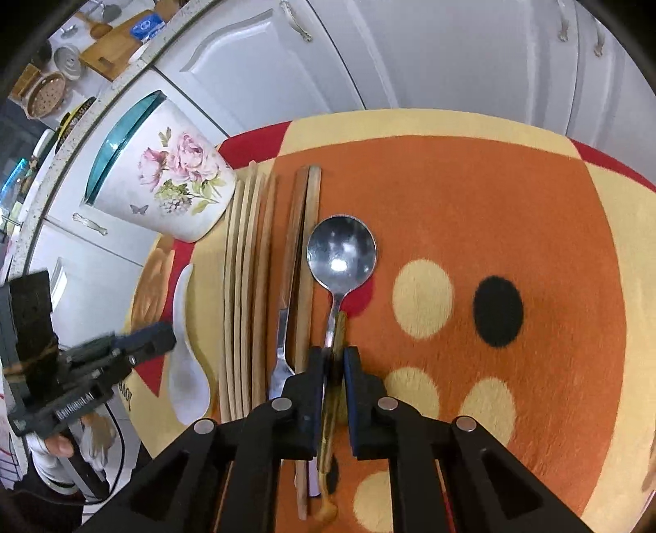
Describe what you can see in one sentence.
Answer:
Your black gripper is over a round orange, yellow and red table holding chopsticks, spoons and a floral container, with white kitchen cabinets and a cluttered counter behind it.
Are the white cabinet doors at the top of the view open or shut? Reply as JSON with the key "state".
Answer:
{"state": "shut"}
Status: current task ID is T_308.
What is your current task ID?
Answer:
My current task ID is T_308.
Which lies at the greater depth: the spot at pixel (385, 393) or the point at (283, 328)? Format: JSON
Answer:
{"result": "point at (283, 328)"}
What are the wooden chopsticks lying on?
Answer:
the round, colourful table
